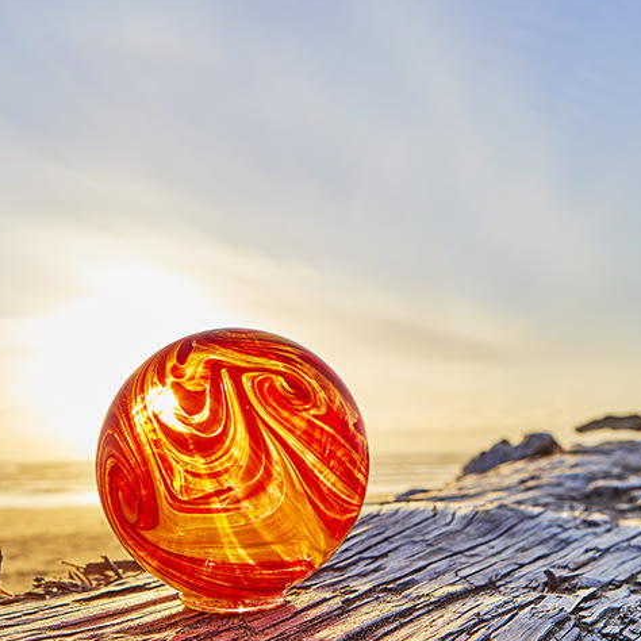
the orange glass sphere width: 10.0 centimetres
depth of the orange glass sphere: 28.4 centimetres
